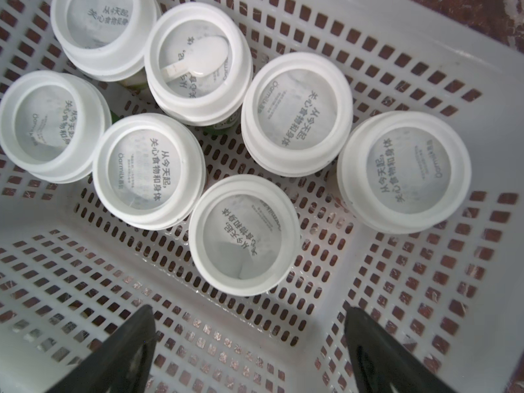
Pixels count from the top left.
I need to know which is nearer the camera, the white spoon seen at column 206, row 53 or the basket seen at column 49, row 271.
The white spoon
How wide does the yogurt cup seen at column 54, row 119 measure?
6.8 cm
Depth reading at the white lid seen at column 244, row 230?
14.2 cm
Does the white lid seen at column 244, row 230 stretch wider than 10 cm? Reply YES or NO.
NO
